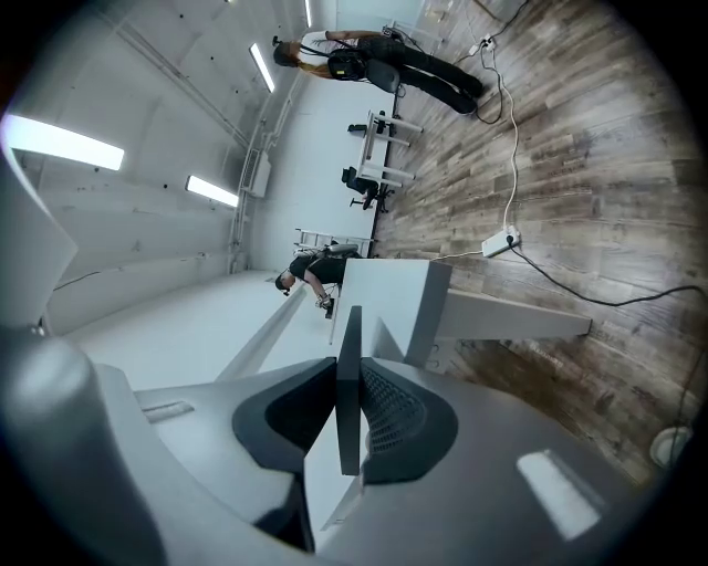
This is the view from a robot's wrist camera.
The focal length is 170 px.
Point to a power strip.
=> (502, 238)
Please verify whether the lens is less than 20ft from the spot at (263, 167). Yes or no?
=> Yes.
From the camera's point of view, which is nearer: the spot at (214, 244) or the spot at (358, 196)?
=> The spot at (214, 244).
